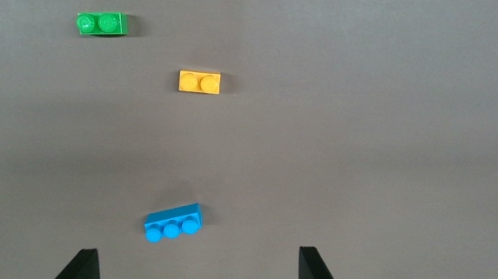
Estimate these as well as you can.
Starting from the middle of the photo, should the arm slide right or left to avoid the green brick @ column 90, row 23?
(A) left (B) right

(B)

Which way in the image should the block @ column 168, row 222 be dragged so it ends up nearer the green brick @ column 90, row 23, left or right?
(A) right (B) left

(B)

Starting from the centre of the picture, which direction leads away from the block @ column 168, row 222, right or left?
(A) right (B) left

(A)

